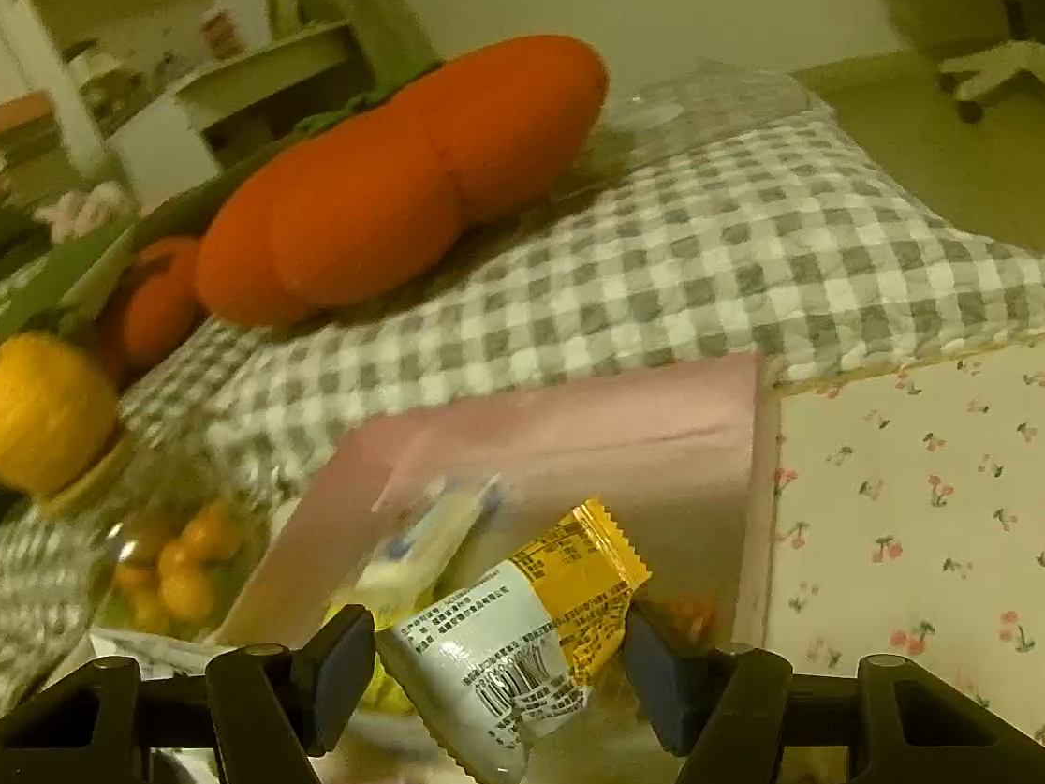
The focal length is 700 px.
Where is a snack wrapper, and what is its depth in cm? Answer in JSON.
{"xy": [500, 661], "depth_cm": 13.1}
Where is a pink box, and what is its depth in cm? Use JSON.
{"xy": [677, 446], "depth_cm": 35.5}
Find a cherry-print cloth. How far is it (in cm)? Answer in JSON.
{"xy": [1031, 518], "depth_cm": 22.5}
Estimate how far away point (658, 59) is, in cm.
184.6
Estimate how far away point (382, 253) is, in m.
0.423
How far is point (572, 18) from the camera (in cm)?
182.4
